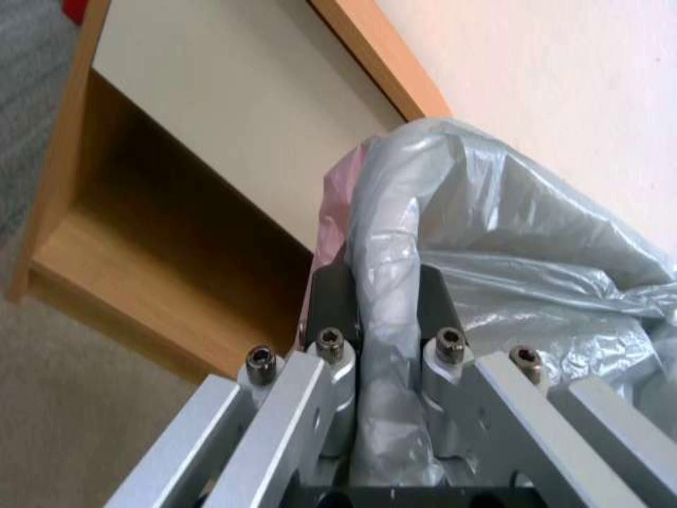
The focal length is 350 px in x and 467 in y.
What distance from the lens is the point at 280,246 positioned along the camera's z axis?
0.706 meters

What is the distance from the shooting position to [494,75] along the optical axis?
644 mm

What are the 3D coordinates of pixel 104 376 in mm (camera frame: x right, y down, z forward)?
(-297, 118, 433)

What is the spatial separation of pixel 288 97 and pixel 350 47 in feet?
0.210

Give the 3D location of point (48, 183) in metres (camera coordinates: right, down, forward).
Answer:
(-0.284, -0.051, 0.333)

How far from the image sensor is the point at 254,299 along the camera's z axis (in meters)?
0.587

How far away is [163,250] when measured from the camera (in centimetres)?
50.3

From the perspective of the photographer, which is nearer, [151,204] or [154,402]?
[154,402]

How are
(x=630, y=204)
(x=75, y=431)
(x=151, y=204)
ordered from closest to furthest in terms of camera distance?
(x=75, y=431)
(x=151, y=204)
(x=630, y=204)

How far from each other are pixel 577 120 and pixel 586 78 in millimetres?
64

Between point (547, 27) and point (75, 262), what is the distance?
2.560ft

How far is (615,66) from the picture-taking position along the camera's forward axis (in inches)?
25.34

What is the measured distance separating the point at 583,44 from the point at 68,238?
85.0 centimetres

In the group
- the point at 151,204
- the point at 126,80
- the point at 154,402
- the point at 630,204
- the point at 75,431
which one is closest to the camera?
the point at 126,80

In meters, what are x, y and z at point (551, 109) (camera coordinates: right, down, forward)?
(0.426, -0.215, 0.679)

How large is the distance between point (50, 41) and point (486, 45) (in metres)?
0.803

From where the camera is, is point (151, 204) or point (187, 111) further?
point (151, 204)

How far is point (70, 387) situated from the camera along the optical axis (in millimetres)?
402

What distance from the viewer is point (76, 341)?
42.8 cm

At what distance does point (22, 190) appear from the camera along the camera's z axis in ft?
1.564

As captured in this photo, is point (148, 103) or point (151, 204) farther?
point (151, 204)

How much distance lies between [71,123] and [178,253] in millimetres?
229

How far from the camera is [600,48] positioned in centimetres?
62.7
